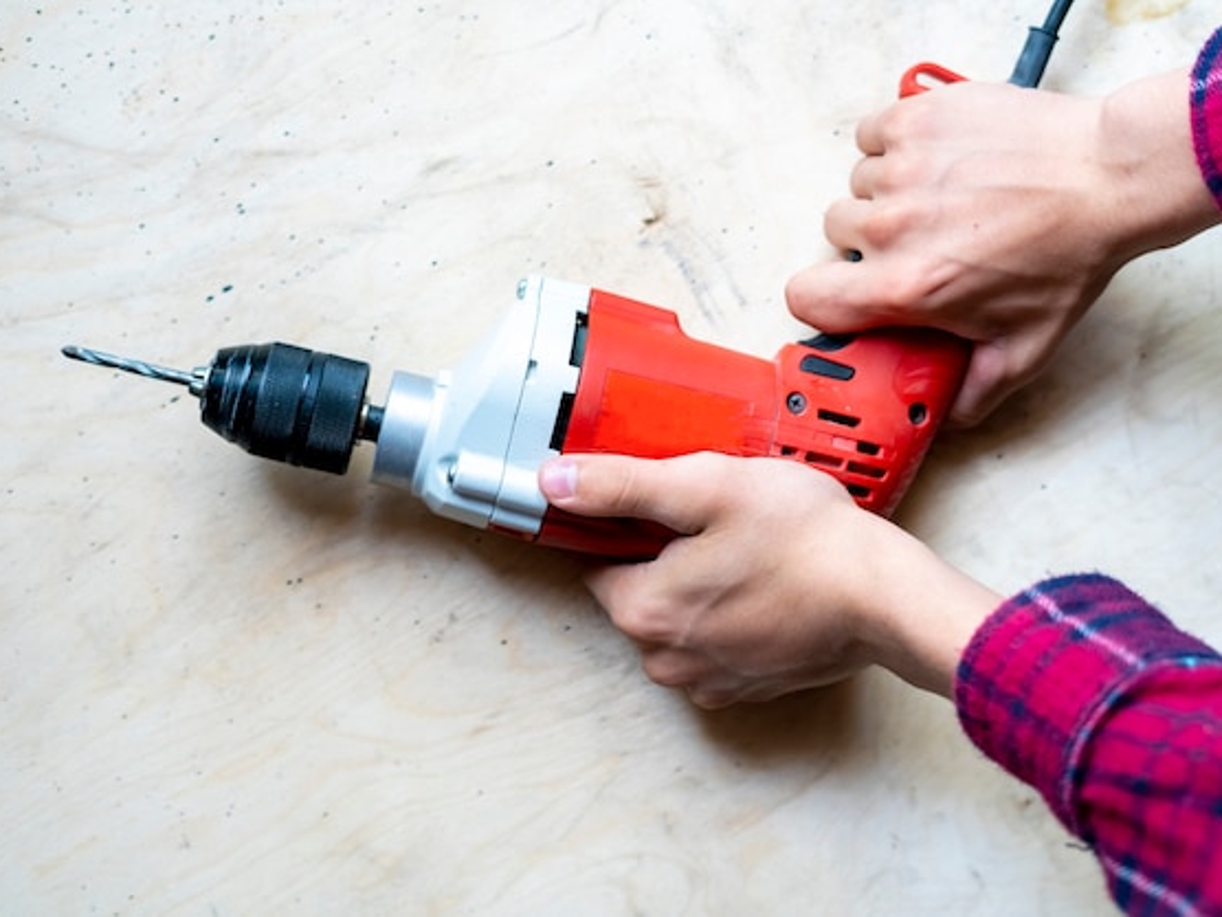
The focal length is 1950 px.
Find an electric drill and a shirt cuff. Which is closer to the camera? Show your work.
Electric drill: at (583, 410), depth ≈ 73.0 cm
Shirt cuff: at (1060, 676), depth ≈ 62.6 cm
Depths: 62.6 < 73.0
Closer: shirt cuff
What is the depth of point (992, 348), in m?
0.782
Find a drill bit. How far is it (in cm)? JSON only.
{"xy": [139, 368], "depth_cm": 74.8}
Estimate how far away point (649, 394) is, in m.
0.735
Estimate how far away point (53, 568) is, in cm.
78.1
